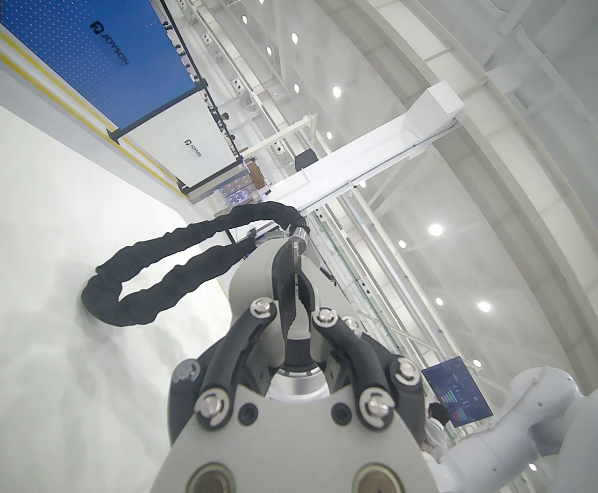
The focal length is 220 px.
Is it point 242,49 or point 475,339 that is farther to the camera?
point 242,49

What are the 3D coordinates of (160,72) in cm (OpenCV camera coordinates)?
(-115.4, -159.2, 184.6)

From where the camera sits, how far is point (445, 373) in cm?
366.6

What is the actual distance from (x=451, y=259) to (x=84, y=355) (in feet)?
17.326

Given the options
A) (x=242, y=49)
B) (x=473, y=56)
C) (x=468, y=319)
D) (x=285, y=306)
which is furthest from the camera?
(x=242, y=49)

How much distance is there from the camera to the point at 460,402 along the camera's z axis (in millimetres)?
3449

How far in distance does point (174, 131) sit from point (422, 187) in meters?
4.277

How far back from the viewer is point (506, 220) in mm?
3375

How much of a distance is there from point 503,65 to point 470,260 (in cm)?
308.9

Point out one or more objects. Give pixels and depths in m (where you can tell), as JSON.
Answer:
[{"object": "lock", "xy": [301, 230]}, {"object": "key", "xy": [296, 249], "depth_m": 0.130}]

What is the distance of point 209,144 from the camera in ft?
9.158

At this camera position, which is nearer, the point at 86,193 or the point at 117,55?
the point at 86,193

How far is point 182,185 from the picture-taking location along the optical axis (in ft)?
11.001

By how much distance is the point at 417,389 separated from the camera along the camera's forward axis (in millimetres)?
65

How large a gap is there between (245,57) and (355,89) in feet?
10.912

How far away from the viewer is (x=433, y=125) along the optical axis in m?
3.260

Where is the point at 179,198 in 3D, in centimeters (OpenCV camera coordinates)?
(-158.3, -77.1, 307.8)

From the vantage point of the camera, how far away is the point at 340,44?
153.20 inches
